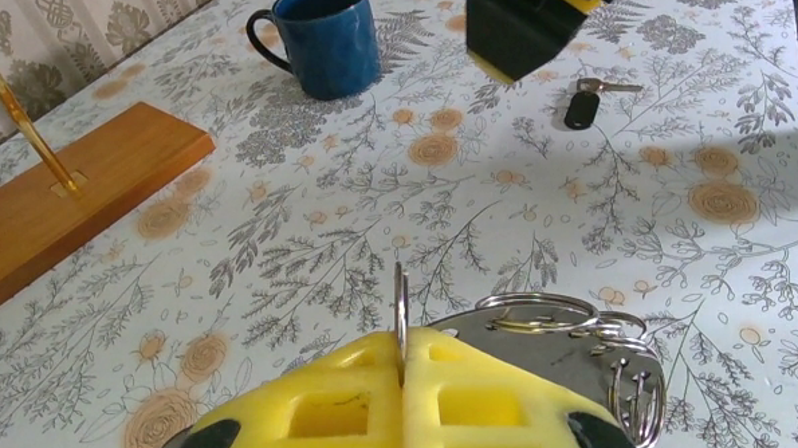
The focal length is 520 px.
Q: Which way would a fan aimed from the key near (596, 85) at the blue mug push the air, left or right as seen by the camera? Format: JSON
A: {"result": "left"}
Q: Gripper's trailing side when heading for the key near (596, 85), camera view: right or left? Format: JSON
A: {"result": "left"}
